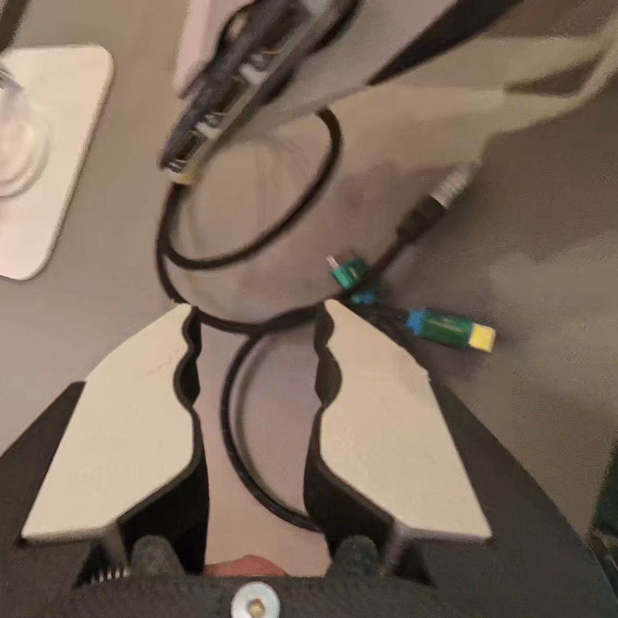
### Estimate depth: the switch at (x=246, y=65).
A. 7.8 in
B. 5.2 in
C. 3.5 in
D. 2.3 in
B.

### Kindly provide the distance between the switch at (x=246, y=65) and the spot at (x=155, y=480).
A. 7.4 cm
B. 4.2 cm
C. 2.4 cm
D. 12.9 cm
D.

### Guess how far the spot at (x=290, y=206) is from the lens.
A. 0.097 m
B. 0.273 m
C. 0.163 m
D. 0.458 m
B.

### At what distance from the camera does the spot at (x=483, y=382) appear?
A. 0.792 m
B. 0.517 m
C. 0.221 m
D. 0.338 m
C.

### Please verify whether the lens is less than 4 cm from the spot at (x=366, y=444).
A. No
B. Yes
A.

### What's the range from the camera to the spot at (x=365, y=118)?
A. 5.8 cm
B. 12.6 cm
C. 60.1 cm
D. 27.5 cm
D.

